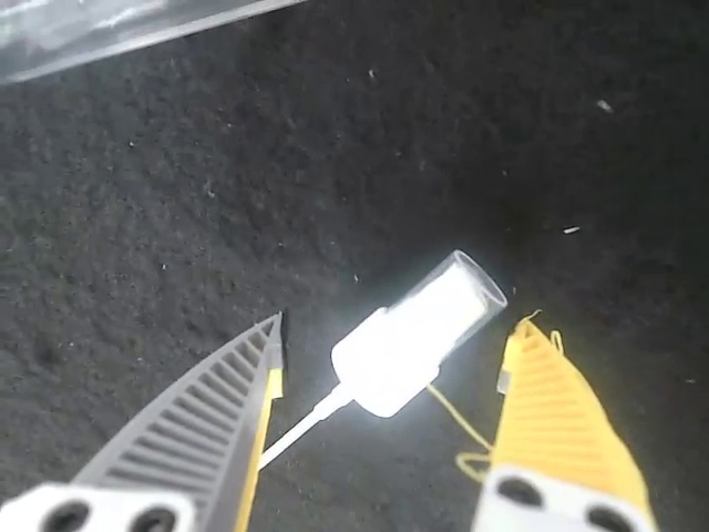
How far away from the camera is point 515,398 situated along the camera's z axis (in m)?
0.101

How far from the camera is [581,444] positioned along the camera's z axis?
0.085 m

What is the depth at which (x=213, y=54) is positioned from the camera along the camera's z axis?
0.134 meters

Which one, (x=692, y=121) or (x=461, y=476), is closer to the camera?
(x=692, y=121)

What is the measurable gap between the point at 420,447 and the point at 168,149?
0.375 feet

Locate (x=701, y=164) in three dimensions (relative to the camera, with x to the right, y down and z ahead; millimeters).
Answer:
(80, -21, 112)

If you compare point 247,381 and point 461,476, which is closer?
point 247,381

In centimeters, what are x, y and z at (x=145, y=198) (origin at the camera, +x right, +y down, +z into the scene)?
(-5.9, -1.8, 15.2)

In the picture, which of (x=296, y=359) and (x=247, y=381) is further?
(x=296, y=359)

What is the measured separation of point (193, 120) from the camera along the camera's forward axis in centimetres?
14.1

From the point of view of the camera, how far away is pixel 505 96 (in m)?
0.118

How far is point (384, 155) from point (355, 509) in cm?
11.3

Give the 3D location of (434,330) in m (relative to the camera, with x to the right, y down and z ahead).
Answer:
(0.023, 0.017, 0.123)

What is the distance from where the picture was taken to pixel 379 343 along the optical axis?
0.411 feet

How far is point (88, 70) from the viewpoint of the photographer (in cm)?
14.5

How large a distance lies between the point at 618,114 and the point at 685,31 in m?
0.020

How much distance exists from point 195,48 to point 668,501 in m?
0.176

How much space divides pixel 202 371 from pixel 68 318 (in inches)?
3.65

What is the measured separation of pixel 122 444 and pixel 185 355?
0.263ft

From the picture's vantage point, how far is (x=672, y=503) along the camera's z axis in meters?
0.135

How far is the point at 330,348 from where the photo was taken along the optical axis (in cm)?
14.9
